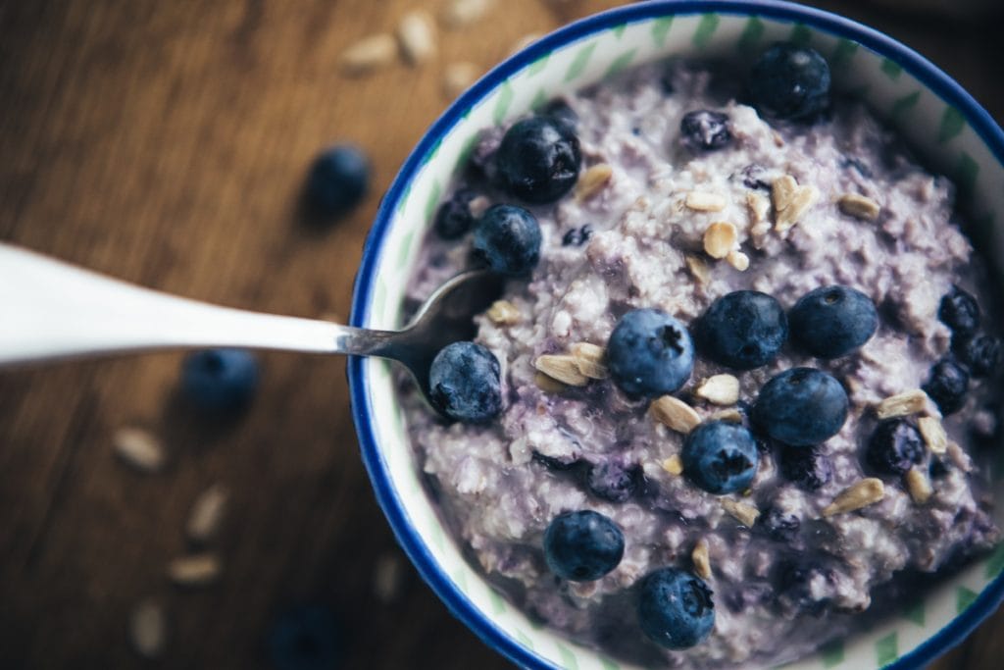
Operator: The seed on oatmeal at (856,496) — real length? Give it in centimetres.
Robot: 1.0 cm
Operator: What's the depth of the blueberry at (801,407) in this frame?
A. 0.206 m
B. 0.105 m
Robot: A. 0.206 m
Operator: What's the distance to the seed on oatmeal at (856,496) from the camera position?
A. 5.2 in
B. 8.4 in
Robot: B. 8.4 in
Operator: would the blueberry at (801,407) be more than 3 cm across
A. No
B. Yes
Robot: A. No
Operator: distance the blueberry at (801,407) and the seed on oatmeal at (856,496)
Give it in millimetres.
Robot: 20 mm
